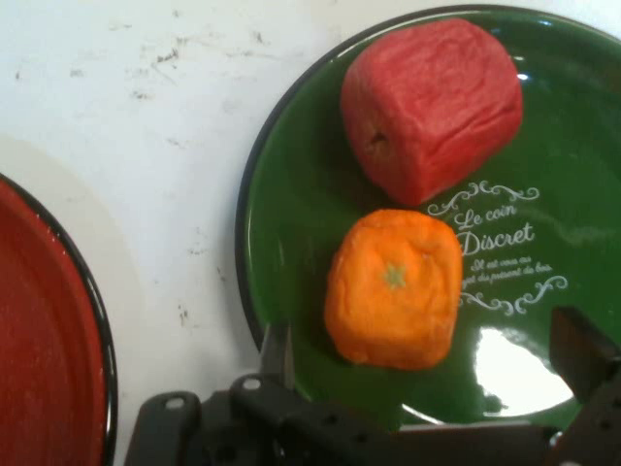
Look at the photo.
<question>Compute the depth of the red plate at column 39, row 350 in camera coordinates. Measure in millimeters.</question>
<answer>250</answer>
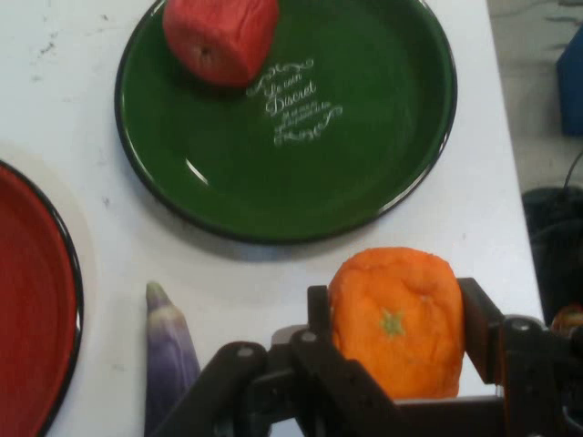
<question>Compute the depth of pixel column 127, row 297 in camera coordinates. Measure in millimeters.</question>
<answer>352</answer>
